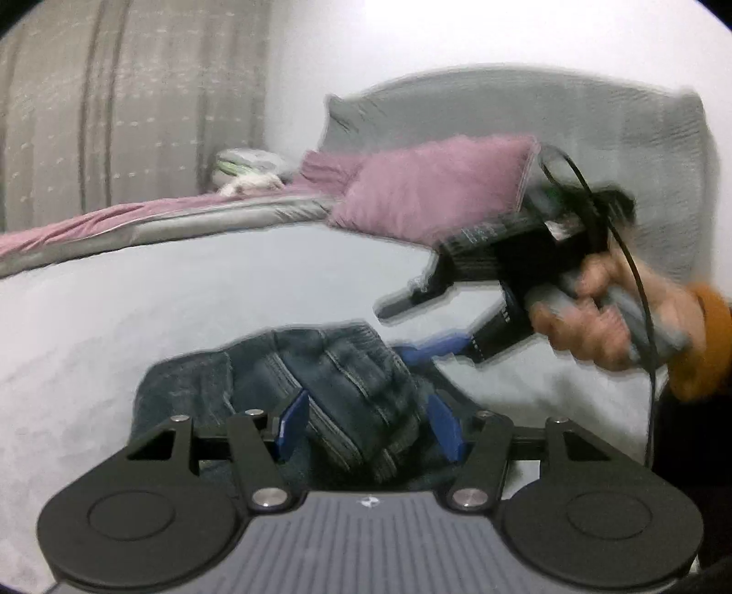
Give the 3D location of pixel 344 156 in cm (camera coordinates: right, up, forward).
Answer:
(-11.4, 75.1, 149.6)

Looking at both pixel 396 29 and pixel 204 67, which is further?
pixel 204 67

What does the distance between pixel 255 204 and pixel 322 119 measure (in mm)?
1129

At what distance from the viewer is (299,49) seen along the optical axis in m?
1.866

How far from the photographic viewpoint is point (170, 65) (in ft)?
5.280

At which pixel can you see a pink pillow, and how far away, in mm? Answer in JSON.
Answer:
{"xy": [435, 188], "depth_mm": 885}

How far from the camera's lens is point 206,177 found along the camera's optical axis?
7.167 feet

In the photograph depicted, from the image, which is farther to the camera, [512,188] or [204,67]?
[204,67]

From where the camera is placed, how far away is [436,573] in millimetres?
41

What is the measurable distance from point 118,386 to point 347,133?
1617 mm

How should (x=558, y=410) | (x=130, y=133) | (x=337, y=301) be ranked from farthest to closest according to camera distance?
(x=130, y=133)
(x=337, y=301)
(x=558, y=410)

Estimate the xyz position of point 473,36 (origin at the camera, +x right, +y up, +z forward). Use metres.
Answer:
(0.448, 1.192, 1.042)

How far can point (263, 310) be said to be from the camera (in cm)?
51.4

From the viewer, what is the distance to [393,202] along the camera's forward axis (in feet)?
3.220

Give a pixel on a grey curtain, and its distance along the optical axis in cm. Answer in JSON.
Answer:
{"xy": [115, 114], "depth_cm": 149.5}

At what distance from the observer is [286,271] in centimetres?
69.1

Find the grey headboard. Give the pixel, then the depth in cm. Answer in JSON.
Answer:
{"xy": [503, 105], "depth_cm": 93.4}

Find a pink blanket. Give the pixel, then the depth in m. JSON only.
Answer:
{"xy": [92, 224], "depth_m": 0.815}

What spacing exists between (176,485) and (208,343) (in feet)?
1.287

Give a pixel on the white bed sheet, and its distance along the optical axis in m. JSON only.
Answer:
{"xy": [137, 297], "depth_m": 0.532}

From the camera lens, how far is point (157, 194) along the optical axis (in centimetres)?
194.7

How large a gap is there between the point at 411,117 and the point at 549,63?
2.049 feet
